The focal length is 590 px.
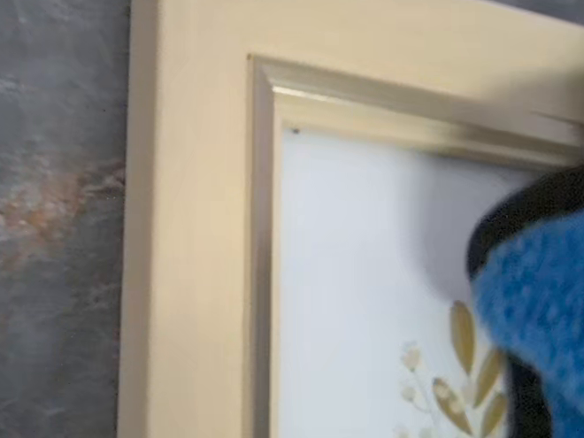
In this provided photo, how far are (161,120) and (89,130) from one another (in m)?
0.02

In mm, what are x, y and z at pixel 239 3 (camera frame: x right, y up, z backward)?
(-10, 31, -102)

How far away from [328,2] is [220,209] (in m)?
0.04

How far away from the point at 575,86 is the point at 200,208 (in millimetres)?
78

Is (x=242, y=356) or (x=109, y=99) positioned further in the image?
(x=109, y=99)

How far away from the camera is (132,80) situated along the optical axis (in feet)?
0.34

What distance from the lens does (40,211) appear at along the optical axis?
0.10 meters

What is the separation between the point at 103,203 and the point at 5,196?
17 mm

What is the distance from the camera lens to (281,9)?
105mm

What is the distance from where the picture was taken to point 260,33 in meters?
0.10

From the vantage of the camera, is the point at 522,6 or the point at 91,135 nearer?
the point at 91,135

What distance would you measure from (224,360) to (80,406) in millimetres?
29

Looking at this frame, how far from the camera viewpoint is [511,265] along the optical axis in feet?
0.36

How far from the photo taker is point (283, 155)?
0.374ft

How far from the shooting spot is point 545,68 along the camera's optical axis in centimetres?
12.7

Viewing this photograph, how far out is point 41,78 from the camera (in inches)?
4.09

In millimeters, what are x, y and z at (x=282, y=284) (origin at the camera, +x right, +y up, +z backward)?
(-2, -12, -109)

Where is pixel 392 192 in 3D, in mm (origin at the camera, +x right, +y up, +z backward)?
(18, 4, -124)

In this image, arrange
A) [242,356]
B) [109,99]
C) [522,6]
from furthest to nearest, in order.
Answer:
[522,6] > [109,99] > [242,356]

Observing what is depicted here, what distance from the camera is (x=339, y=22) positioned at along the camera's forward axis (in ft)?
0.36

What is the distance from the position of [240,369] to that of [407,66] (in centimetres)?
5.8

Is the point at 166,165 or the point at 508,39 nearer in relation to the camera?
the point at 166,165

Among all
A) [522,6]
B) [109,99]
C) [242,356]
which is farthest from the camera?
[522,6]
